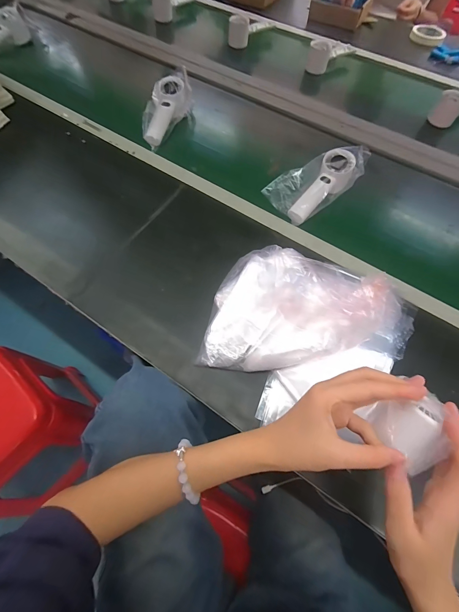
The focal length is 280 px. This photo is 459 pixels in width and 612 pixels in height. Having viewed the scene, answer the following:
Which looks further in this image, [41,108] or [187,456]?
[41,108]

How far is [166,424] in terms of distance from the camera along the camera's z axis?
330 mm

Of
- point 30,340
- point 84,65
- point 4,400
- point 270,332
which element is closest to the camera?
point 270,332

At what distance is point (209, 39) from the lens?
943mm

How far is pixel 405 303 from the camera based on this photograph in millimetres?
445

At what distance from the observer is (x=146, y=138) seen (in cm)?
59.0

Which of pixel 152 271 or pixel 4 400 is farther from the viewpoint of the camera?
pixel 4 400

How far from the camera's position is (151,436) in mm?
322

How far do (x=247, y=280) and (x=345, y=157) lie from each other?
1.000ft

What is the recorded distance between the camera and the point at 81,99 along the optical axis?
925mm

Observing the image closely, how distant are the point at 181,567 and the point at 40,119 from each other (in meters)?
0.848

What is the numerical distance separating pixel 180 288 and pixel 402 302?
1.173 feet

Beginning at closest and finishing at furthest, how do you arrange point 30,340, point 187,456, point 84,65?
point 187,456 → point 84,65 → point 30,340

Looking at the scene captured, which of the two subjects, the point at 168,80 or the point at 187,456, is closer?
the point at 187,456

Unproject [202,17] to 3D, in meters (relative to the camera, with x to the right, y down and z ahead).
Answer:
(-0.087, -0.922, 0.908)

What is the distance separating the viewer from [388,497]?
9.54 inches

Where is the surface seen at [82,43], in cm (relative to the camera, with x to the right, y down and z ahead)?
(-43.8, -78.3, 84.7)

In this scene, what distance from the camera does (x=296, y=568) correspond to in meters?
0.435

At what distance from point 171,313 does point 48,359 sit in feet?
3.473

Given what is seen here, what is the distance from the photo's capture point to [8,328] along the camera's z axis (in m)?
1.127

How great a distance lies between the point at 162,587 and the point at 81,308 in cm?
37.1

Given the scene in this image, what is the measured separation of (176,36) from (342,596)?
1440 millimetres

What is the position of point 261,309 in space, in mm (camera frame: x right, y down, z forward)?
(47, 6, 414)
